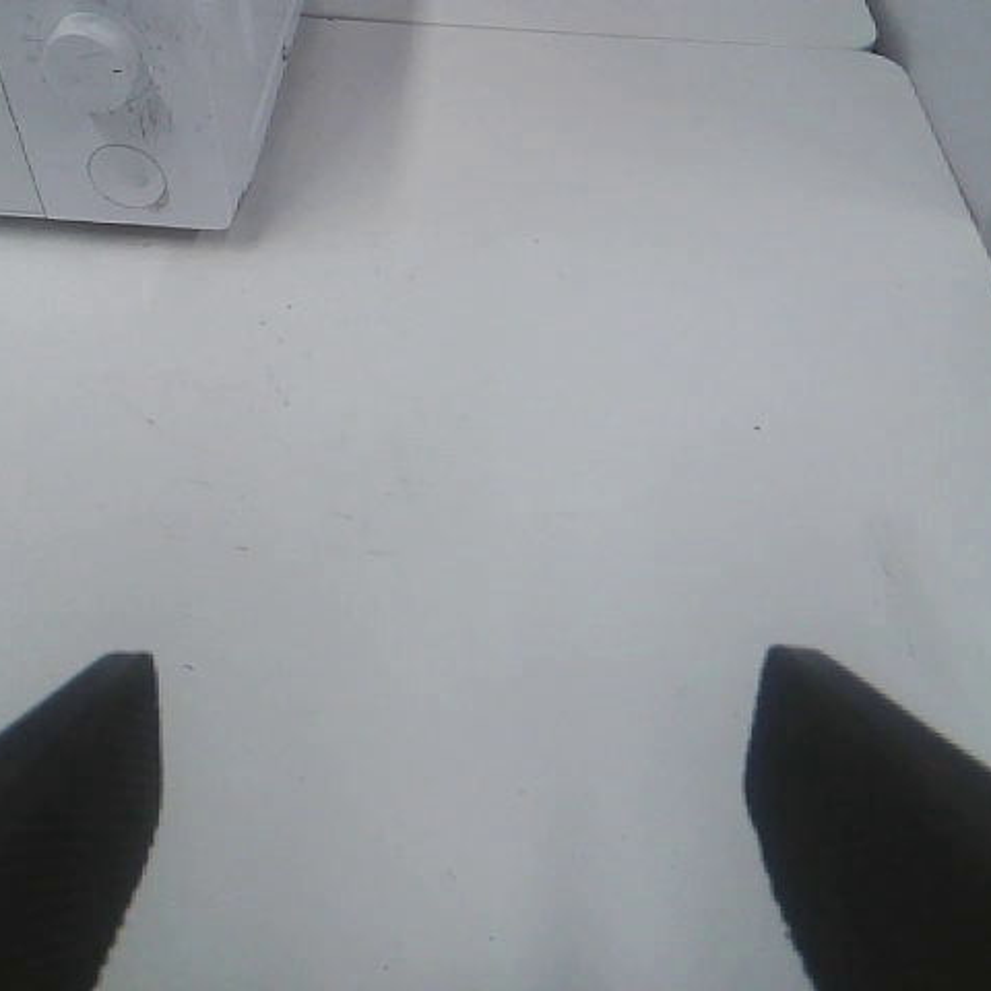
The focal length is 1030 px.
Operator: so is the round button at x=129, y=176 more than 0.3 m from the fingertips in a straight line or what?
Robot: Yes.
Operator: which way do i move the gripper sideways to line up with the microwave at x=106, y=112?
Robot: Left.
